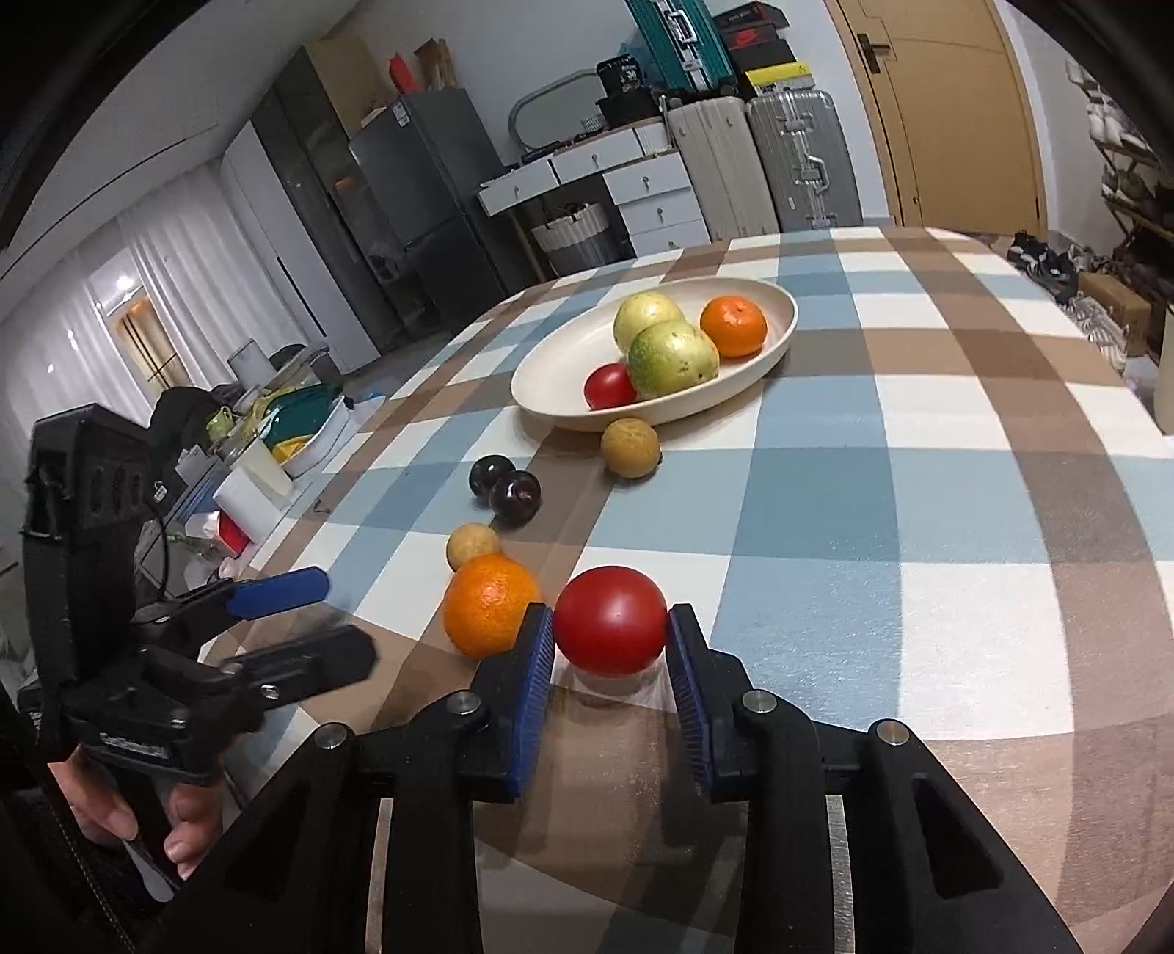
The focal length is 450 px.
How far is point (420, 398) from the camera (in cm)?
44.5
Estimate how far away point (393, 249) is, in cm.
216.0
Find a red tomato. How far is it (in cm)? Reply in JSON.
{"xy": [611, 620], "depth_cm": 11.2}
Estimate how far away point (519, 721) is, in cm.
7.5
